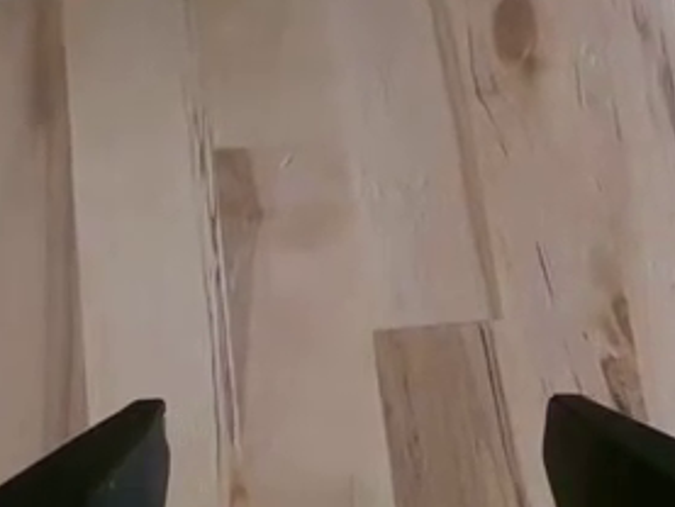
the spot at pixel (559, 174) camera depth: 0.27 m
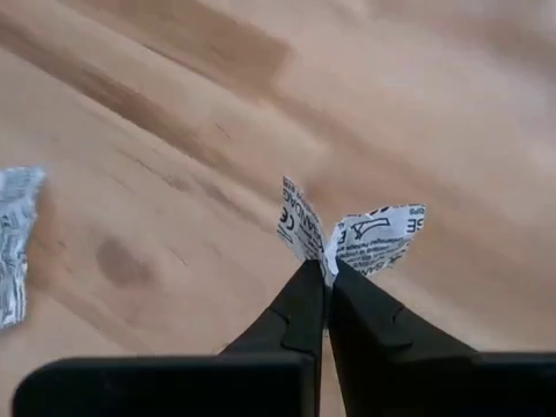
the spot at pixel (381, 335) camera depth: 0.06 m
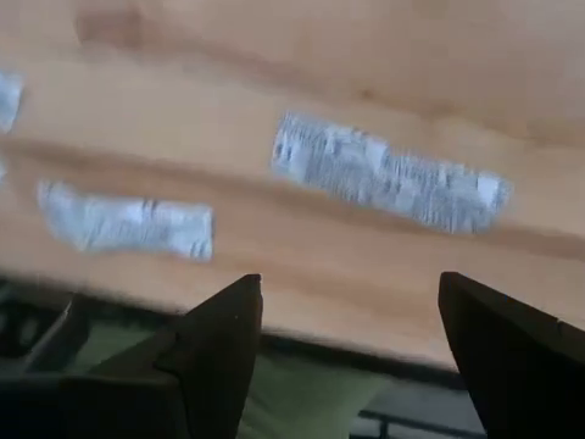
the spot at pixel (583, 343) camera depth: 0.06 m
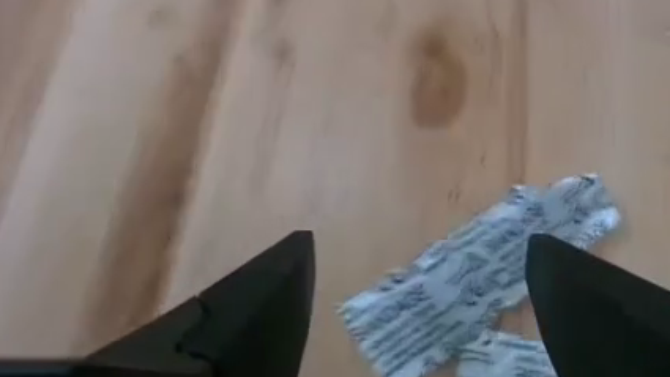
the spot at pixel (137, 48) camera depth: 0.15 m
